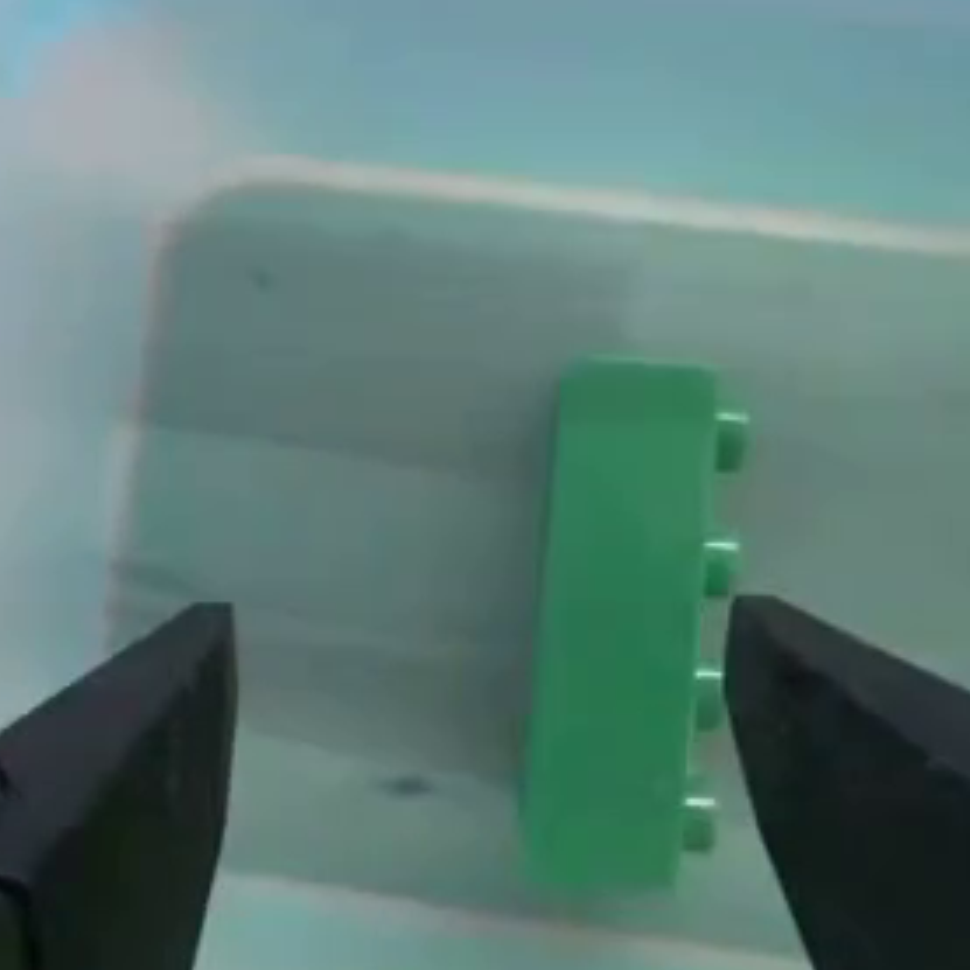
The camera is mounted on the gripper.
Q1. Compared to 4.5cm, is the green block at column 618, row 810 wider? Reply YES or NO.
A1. NO

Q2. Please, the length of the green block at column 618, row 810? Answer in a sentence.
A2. At its longest, the green block at column 618, row 810 measures roughly 7.0cm.

